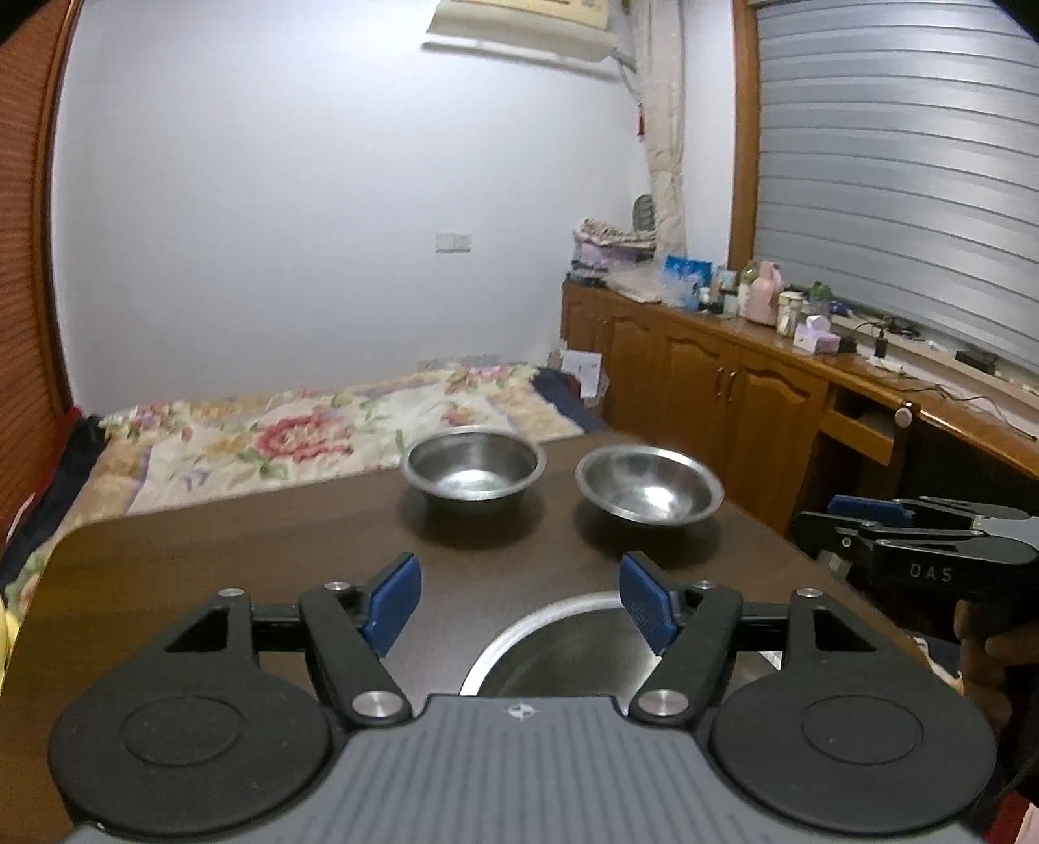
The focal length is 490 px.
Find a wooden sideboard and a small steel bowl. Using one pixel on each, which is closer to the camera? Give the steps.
Wooden sideboard: at (791, 429), depth ≈ 124.8 cm
Small steel bowl: at (647, 485), depth ≈ 45.3 cm
Compare the depths: 45.3 < 124.8
Closer: small steel bowl
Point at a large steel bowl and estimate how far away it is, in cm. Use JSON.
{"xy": [578, 646], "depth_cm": 24.6}
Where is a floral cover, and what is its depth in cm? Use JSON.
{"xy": [182, 452], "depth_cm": 97.0}
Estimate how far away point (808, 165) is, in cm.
135.4
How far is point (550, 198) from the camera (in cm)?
205.7
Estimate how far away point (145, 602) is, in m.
0.272
